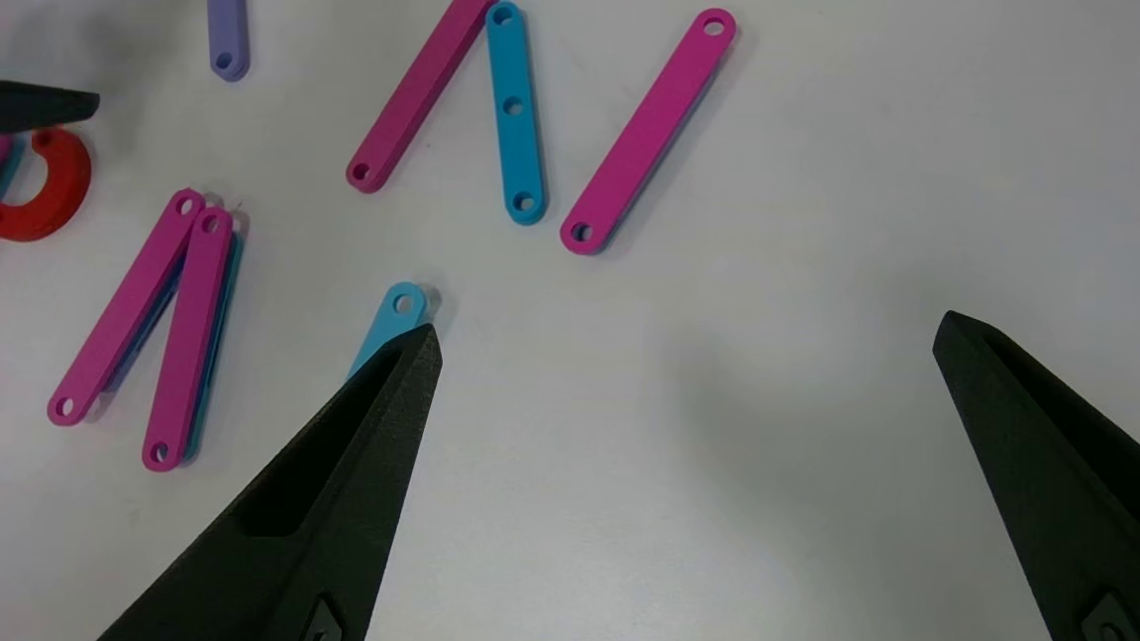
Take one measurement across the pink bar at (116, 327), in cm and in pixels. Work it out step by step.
Real size ~ 12.8 cm
Opposite edges: (59, 424), (198, 193)
Size in pixels = sqrt((198 - 59)**2 + (424 - 193)**2) = 270 px
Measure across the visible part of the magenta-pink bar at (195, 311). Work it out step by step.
Real size ~ 12.8 cm
Opposite edges: (160, 471), (218, 208)
Size in pixels = sqrt((218 - 160)**2 + (471 - 208)**2) = 269 px
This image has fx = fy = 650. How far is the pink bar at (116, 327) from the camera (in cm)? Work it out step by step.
Depth = focal length * real size / size in pixels = 650 * 12.8 / 270 = 30.8 cm
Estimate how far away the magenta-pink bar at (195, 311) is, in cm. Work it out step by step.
Depth = focal length * real size / size in pixels = 650 * 12.8 / 269 = 30.9 cm
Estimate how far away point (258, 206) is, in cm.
32.6
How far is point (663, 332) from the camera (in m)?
0.277
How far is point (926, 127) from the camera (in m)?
0.277
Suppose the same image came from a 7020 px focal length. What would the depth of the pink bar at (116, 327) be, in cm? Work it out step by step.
Depth = focal length * real size / size in pixels = 7020 * 12.8 / 270 = 332.8 cm
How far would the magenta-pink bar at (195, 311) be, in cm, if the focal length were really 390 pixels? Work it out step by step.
Depth = focal length * real size / size in pixels = 390 * 12.8 / 269 = 18.6 cm
